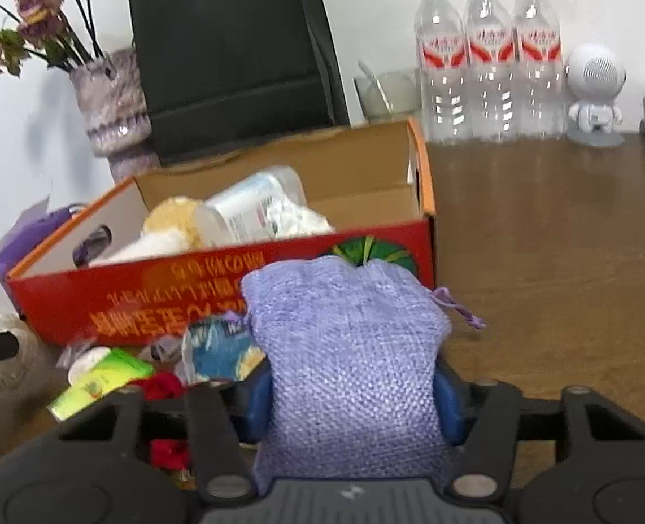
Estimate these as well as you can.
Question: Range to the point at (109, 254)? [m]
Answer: 0.401 m.

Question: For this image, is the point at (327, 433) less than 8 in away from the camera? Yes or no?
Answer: Yes.

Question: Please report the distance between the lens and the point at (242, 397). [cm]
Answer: 9.6 cm.

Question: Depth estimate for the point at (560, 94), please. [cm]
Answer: 44.3 cm.

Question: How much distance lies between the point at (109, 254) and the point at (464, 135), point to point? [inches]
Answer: 17.8 in.

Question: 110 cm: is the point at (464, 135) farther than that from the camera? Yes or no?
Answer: No.

